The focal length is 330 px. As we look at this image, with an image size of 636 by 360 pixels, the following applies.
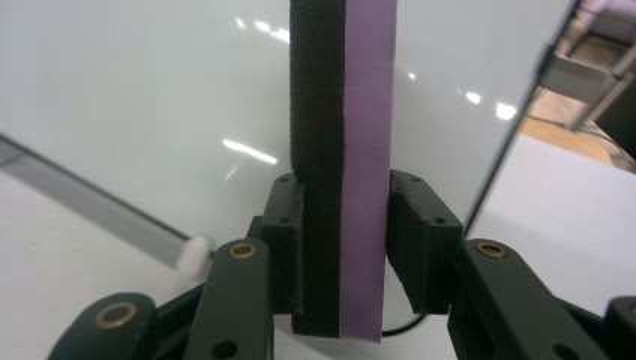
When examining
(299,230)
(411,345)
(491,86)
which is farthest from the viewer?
(411,345)

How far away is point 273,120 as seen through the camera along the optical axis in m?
0.16

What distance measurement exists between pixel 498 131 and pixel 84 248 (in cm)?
22.7

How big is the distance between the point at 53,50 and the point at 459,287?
0.24 m

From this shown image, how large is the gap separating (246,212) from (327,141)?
0.09 metres

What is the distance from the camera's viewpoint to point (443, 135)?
5.65 inches

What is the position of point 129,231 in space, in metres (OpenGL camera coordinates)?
(-0.115, -0.032, -0.199)

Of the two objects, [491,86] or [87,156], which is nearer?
[491,86]

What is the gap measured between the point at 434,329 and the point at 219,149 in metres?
0.16

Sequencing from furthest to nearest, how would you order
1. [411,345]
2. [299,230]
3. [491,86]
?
[411,345] > [491,86] > [299,230]

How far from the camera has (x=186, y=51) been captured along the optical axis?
0.17 m

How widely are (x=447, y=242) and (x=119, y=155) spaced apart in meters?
0.18

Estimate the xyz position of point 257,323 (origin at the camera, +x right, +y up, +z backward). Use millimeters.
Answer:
(-9, -22, -51)

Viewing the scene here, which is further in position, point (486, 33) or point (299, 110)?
point (486, 33)

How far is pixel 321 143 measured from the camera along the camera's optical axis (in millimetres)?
92

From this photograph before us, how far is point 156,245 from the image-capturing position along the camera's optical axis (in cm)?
19.6

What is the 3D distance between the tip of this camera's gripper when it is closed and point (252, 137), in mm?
70

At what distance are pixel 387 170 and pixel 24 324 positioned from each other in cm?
18.8

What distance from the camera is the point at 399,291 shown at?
14.7cm

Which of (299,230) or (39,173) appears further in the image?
(39,173)

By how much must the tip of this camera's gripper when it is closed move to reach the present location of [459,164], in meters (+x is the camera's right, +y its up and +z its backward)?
(0.053, 0.013, -0.030)

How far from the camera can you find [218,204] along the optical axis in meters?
0.17

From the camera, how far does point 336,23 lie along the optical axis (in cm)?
8.6

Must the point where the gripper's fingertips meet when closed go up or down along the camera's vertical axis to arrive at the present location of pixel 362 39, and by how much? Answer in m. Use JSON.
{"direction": "up", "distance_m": 0.043}

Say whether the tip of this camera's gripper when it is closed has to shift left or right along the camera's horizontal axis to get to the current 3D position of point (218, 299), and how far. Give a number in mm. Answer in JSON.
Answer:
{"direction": "left", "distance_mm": 26}

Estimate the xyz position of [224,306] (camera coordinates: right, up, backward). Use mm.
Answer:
(-16, -21, -54)

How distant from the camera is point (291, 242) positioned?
7.3 centimetres
